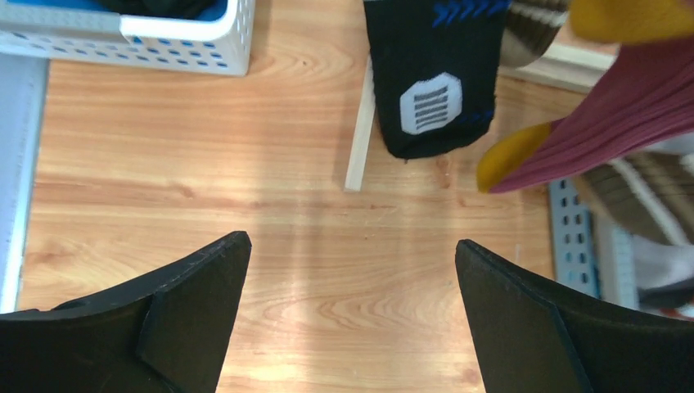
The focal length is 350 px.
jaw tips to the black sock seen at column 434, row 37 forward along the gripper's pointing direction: 12.5 cm
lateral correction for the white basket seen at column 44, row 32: Left 19.3 cm
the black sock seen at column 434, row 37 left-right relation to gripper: Right
